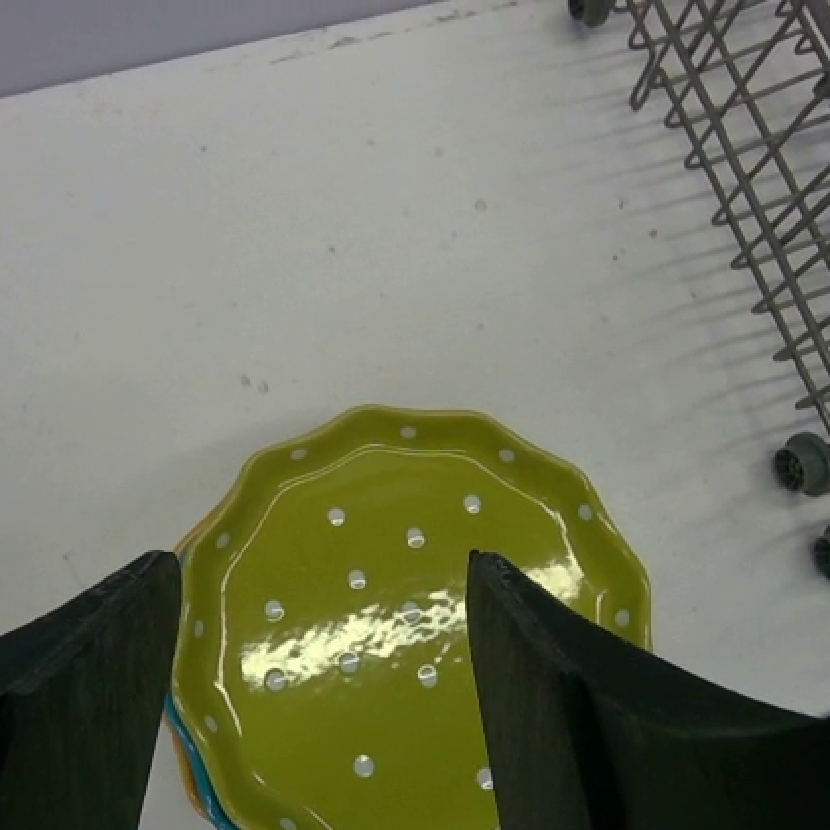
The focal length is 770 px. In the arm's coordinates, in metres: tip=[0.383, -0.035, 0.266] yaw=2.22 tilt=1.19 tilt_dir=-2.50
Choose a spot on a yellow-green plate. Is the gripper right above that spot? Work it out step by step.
Yellow-green plate: at (395, 653)
Spot straight below the gripper: (330, 650)
Gap right in the image: about 0.026 m
Gap up in the image: about -0.001 m
Image right, in the arm's axes = (cos(yaw), sin(yaw)) = (cos(2.22), sin(2.22)) = (-0.605, 0.797)
Image up, in the arm's axes = (-sin(yaw), cos(yaw)) = (-0.797, -0.605)
Move = gap right * image right + gap up * image up = 0.026 * (-0.605, 0.797) + (-0.001) * (-0.797, -0.605) = (-0.015, 0.021) m
New position = tip + move = (0.383, -0.035) + (-0.015, 0.021) = (0.368, -0.014) m
Distance to move = sqrt((-0.015)^2 + 0.021^2) = 0.026 m
Lined up (within 0.02 m)? 0.026 >= 0.02, so no
